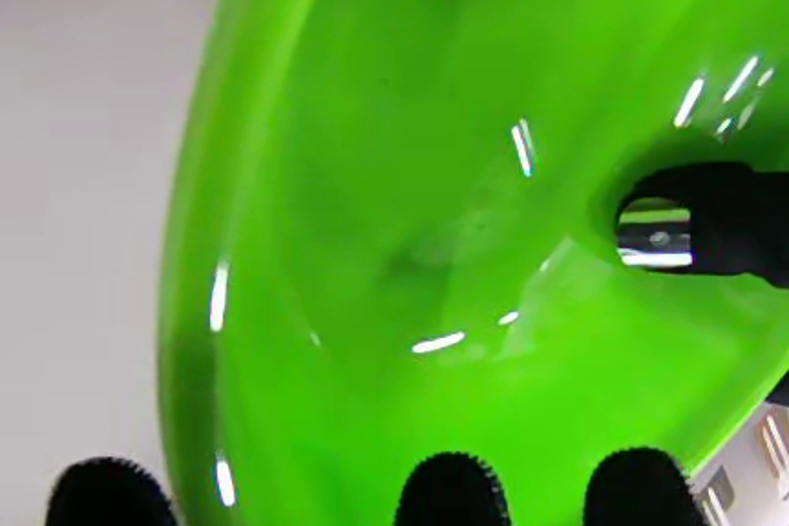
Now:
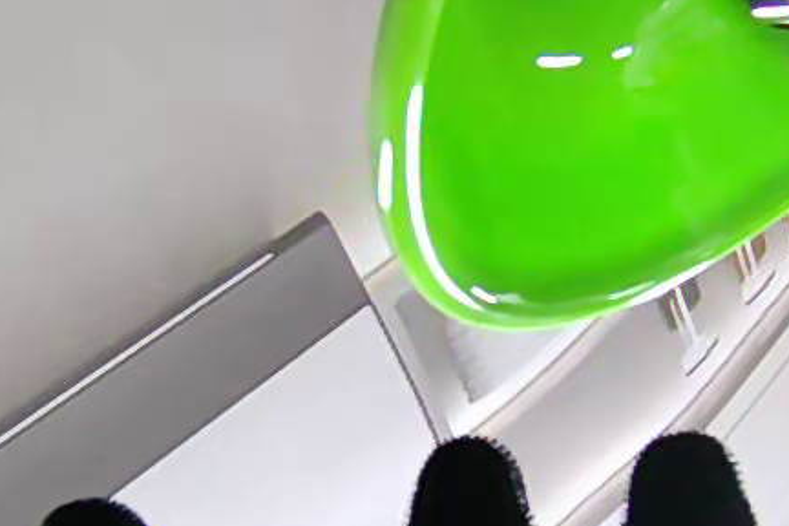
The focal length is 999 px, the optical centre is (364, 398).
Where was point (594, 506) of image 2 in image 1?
out of view
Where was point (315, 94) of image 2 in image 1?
hidden
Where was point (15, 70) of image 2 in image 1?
[46, 332]
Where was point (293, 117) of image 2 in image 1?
hidden
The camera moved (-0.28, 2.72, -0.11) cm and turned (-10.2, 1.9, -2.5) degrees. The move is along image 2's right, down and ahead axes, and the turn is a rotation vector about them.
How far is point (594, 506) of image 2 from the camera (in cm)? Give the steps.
Same point in image 1: out of view, so can't triangulate
Estimated depth ≈ 68.3 cm
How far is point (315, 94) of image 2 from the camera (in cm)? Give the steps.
Same point in image 1: hidden, so can't triangulate
Estimated depth ≈ 49.5 cm
